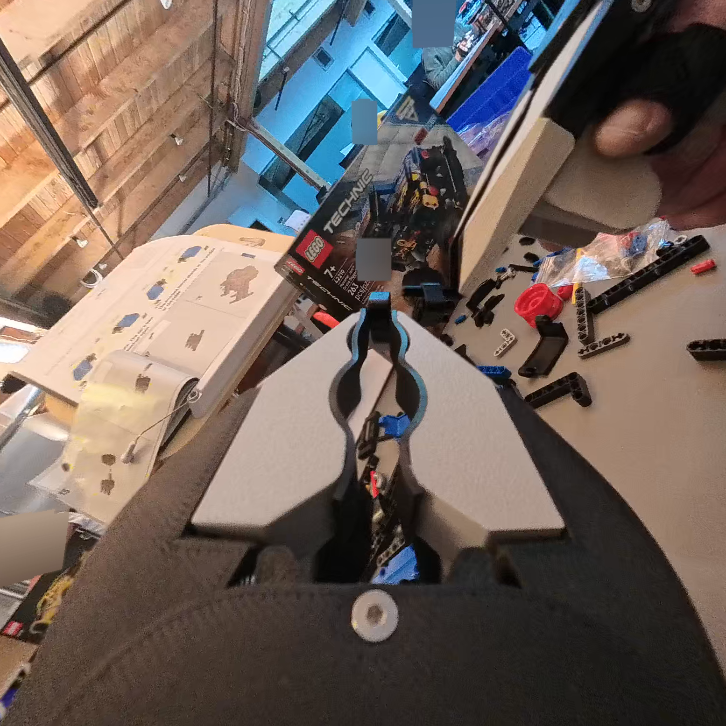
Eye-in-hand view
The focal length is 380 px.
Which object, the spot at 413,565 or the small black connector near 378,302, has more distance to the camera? The spot at 413,565
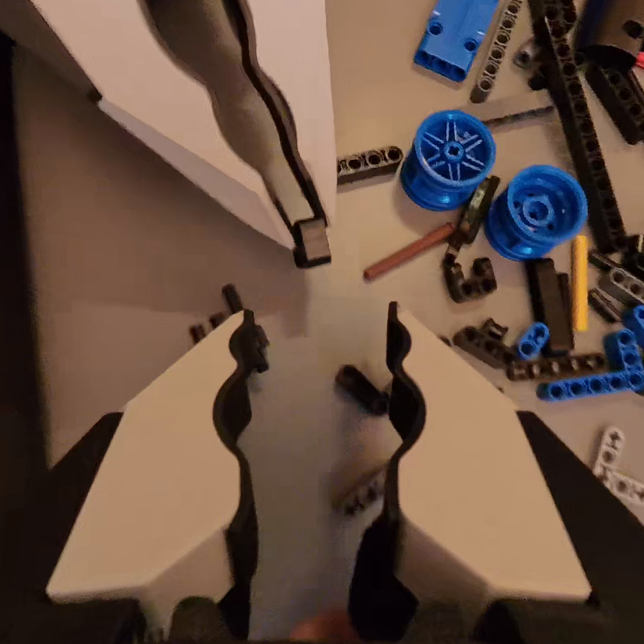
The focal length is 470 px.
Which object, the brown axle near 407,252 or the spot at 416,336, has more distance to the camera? The brown axle near 407,252
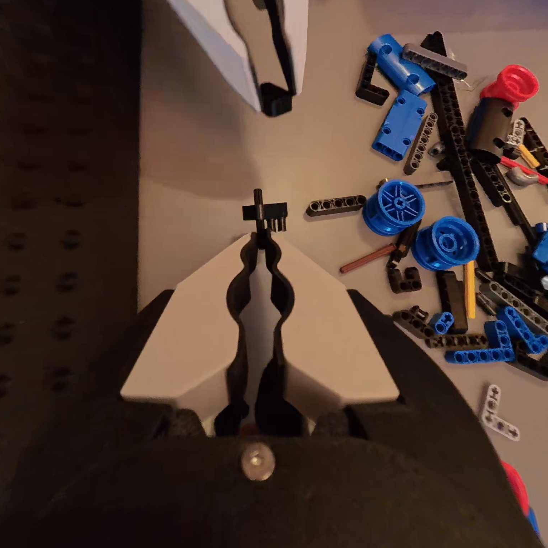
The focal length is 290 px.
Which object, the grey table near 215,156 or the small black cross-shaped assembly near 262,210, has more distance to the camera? The grey table
